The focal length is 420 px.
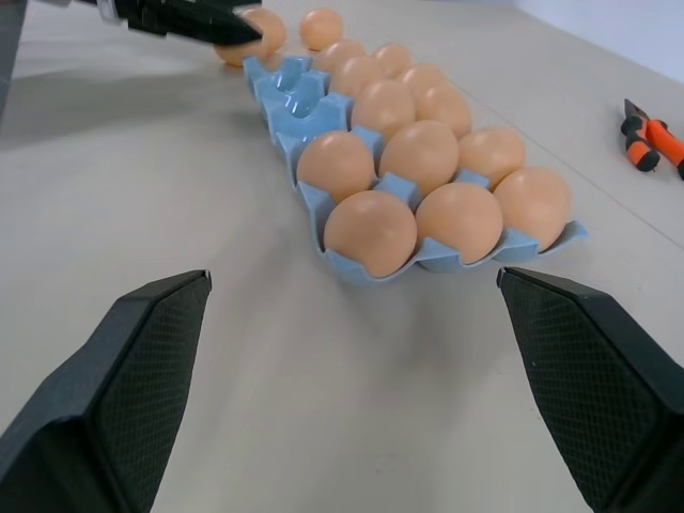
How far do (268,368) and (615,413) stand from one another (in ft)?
0.421

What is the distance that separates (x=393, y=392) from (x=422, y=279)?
0.069m

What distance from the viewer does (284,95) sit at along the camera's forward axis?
0.300 metres

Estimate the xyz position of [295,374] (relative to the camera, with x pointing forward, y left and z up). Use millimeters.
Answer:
(169, 17, -48)

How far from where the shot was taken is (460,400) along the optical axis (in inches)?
6.71

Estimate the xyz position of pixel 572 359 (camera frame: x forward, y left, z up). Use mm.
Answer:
(73, -41, -18)

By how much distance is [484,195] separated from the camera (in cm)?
19.9

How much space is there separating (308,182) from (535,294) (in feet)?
0.472

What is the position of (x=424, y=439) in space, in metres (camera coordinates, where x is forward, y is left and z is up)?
(0.156, -0.033, -0.069)

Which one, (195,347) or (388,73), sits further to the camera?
(388,73)

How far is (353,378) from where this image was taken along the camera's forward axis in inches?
6.74

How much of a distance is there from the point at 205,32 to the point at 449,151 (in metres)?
0.211

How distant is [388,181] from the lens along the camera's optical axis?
215 mm

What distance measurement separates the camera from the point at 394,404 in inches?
6.52

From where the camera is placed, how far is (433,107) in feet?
0.887

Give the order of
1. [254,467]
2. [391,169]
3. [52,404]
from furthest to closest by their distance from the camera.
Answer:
[391,169] → [254,467] → [52,404]

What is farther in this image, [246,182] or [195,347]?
[246,182]

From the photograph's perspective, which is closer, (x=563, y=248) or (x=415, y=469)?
(x=415, y=469)

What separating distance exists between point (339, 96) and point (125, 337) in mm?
246

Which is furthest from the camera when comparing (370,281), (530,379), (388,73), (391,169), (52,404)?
(388,73)

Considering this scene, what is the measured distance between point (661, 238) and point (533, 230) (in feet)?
0.431

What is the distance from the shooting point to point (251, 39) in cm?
33.4

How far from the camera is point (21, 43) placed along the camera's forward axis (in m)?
0.356
